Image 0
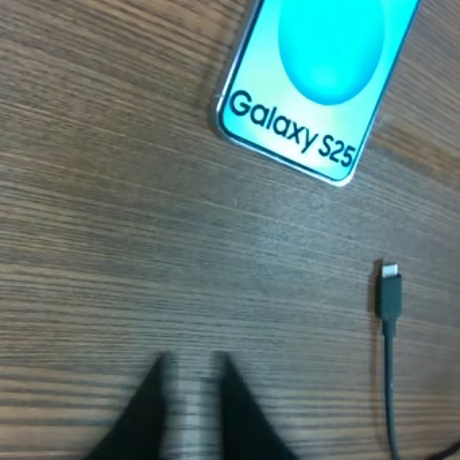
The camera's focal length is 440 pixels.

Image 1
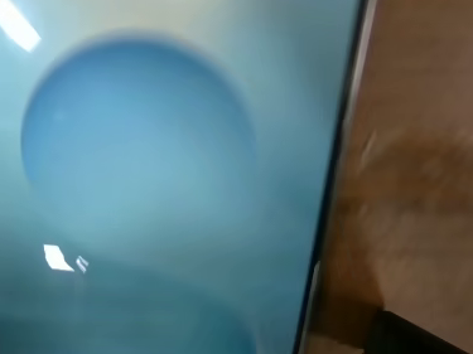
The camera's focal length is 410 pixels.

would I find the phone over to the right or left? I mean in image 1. Left.
